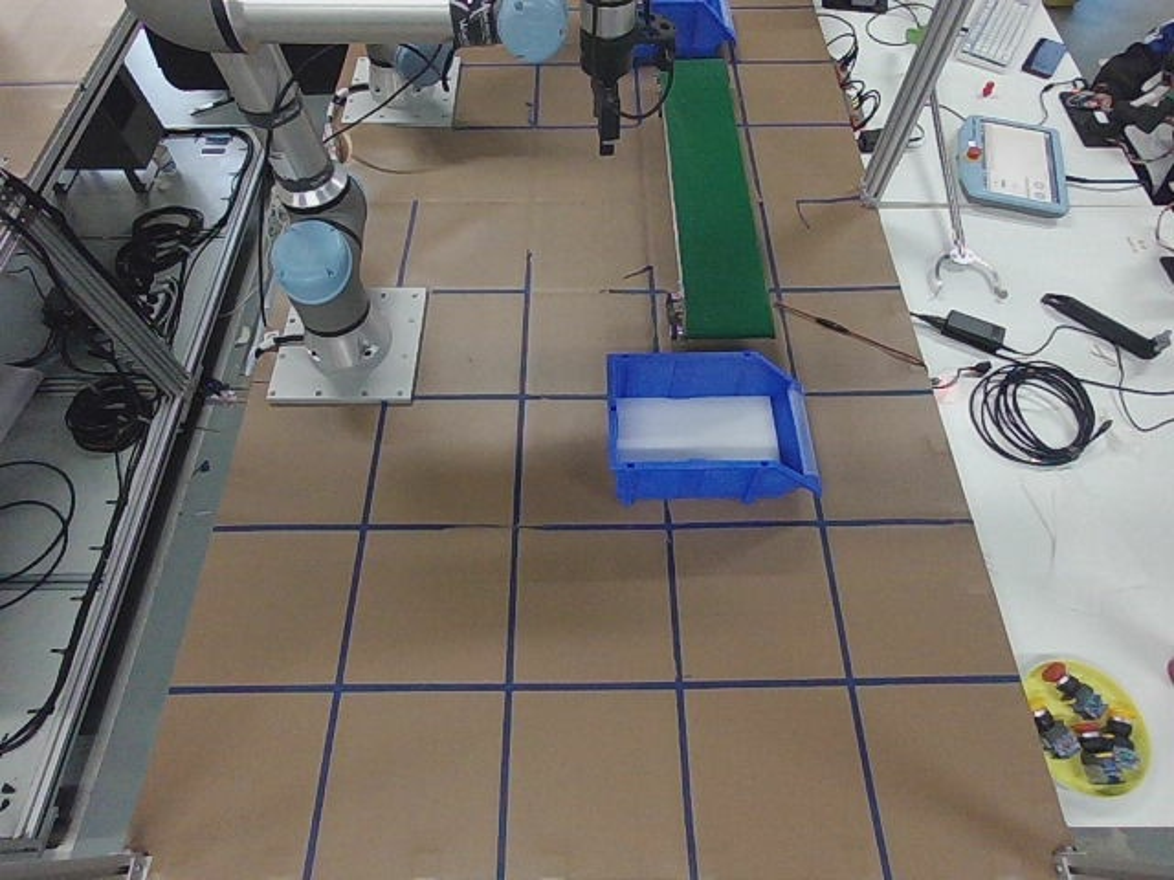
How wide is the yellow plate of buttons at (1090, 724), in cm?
17.8
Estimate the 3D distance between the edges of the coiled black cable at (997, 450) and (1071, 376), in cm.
21.9
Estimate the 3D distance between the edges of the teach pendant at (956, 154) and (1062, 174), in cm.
23.0
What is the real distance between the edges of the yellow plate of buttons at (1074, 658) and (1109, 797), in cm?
18.1
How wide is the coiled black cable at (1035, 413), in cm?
21.1
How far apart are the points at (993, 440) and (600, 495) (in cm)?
72.7
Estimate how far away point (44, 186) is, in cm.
145.5
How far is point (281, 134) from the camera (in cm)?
96.4
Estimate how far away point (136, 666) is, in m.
1.74
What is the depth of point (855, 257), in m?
1.34
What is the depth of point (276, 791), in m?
0.89
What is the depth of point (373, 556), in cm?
104.2
